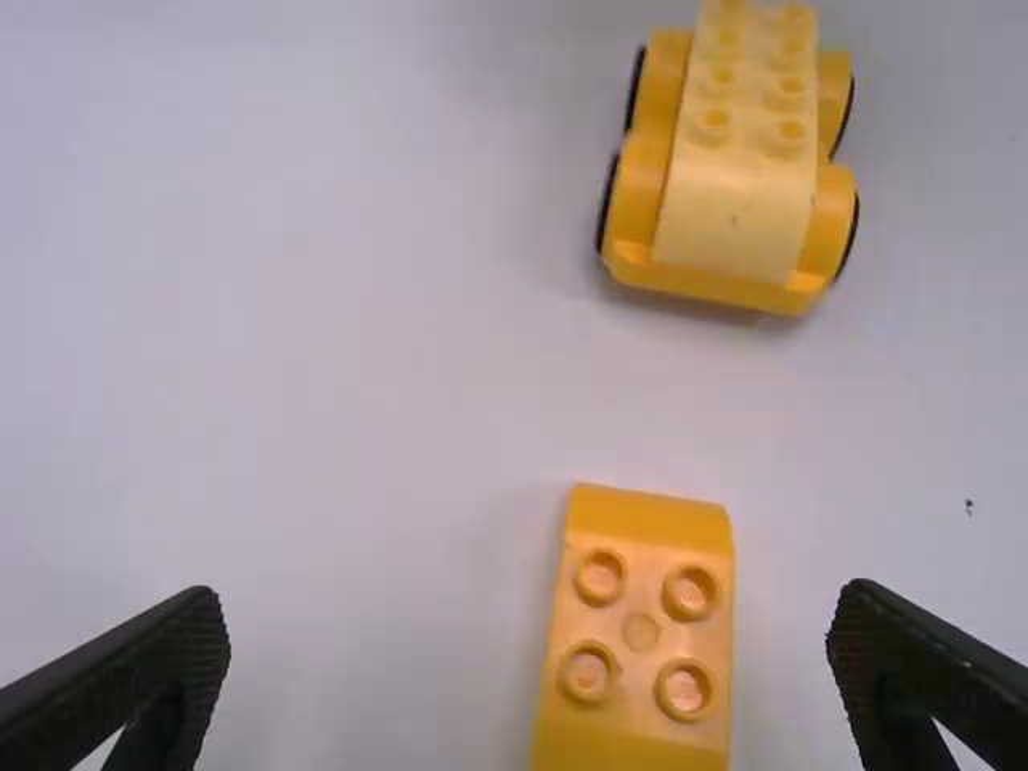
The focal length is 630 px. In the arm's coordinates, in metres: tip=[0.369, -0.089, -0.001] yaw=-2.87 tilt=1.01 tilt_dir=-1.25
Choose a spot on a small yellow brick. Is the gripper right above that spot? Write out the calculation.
Small yellow brick: at (640, 649)
Going straight down, the gripper lands at: (538, 637)
Gap right in the image ~ 0.018 m
Gap up in the image ~ -0.002 m
Image right, in the arm's axes = (cos(yaw), sin(yaw)) = (cos(-2.87), sin(-2.87)) = (-0.963, -0.268)
Image up, in the arm's axes = (-sin(yaw), cos(yaw)) = (0.268, -0.963)
Move = gap right * image right + gap up * image up = 0.018 * (-0.963, -0.268) + (-0.002) * (0.268, -0.963) = (-0.018, -0.003) m
Goal = tip + move = (0.369, -0.089) + (-0.018, -0.003) = (0.351, -0.092) m
Distance to move = sqrt((-0.018)**2 + (-0.003)**2) = 0.018 m
Lined up (within 0.02 m)? 0.018 < 0.02, so yes
